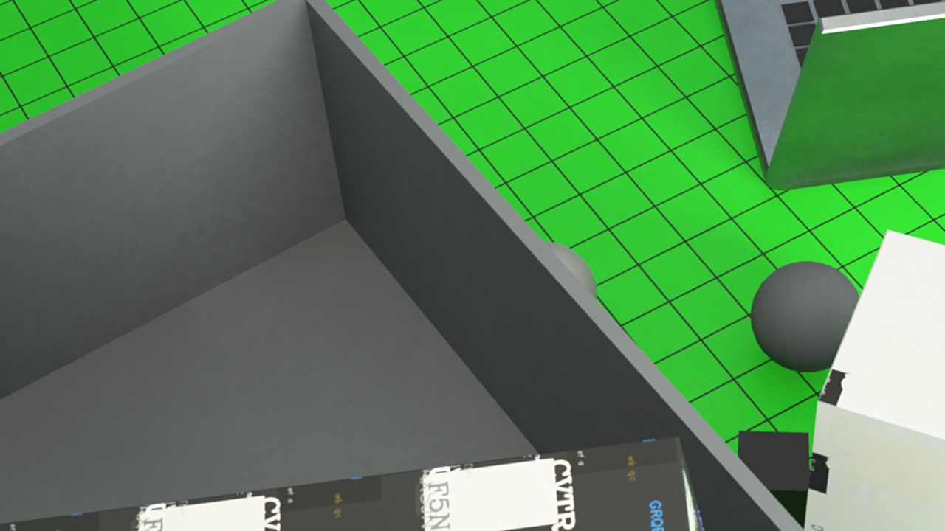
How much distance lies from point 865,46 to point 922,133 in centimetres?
13.9

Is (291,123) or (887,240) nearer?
(887,240)

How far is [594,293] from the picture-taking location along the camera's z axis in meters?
1.03

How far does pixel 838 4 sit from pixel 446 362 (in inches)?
13.20

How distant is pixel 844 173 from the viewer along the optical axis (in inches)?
43.45

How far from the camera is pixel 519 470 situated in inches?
25.45

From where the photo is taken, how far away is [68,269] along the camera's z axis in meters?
1.02

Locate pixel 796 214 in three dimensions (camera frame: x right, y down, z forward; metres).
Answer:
(0.178, -0.028, 1.104)

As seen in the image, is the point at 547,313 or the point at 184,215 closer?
the point at 547,313

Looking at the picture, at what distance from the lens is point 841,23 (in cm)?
91.3

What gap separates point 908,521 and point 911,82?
0.24 m

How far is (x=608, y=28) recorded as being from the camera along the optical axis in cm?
120.7

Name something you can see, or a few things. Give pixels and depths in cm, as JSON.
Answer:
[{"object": "ball", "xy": [803, 315], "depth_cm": 99.6}]

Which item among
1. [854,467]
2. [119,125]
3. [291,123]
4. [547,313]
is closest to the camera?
[854,467]

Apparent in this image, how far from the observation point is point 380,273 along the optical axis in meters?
1.09

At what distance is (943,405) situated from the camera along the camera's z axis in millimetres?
812

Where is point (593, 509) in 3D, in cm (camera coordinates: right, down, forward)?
(3.8, 7.7, 63.4)

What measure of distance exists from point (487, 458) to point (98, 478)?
19.8 centimetres
